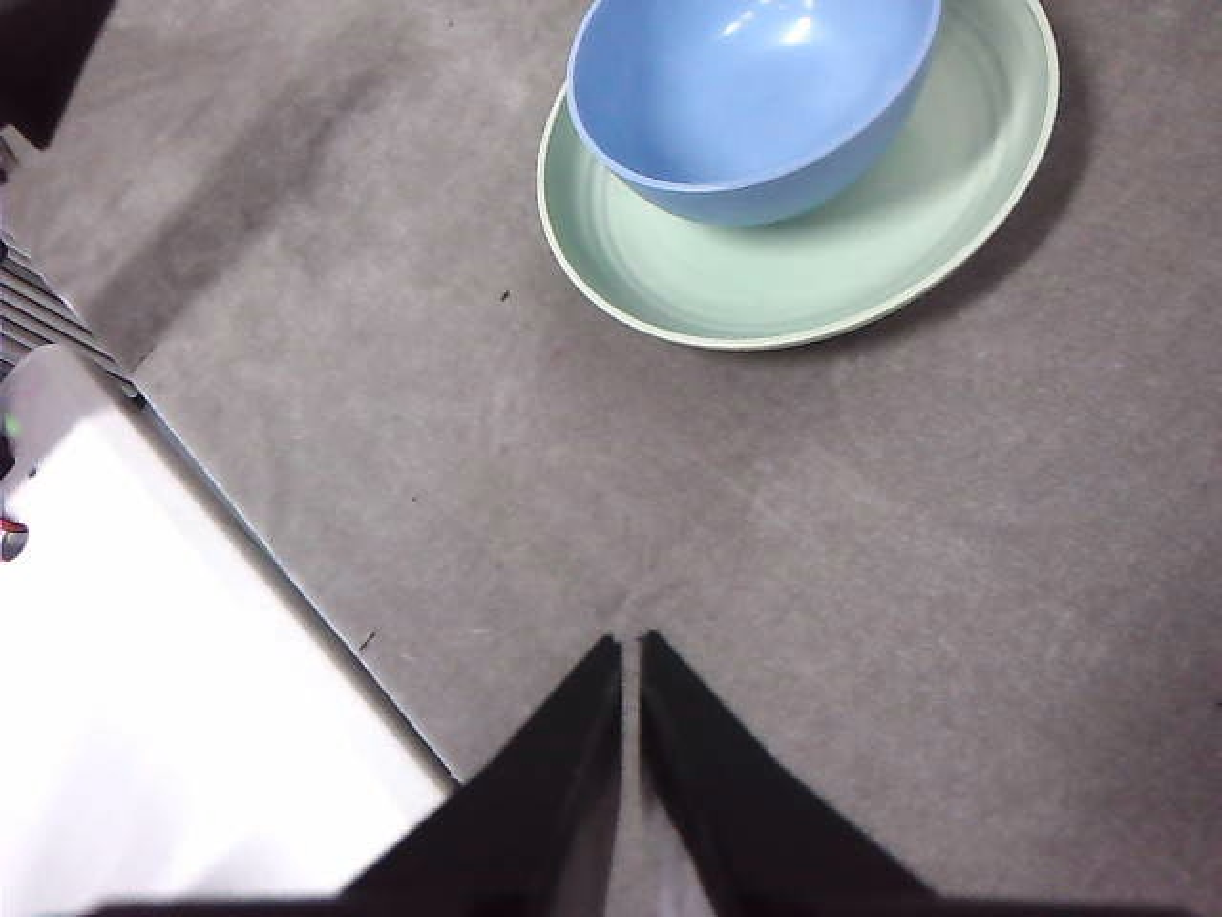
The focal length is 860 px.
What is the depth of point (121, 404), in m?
0.437
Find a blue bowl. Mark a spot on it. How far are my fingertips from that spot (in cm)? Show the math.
Where the fingertips would meet: at (633, 662), depth ≈ 12.3 cm
Blue bowl: at (747, 98), depth ≈ 36.0 cm
Forward = object depth − fingertip depth = 36.0 − 12.3 = 23.7 cm
Right of the fingertips ≈ 5.0 cm
Down from the fingertips ≈ -17.9 cm
Total distance = √(forward² + right² + down²) = √(23.7² + 5.0² + (-17.9)²) = 30.1 cm
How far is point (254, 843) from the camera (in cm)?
32.2
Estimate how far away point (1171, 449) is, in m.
0.265
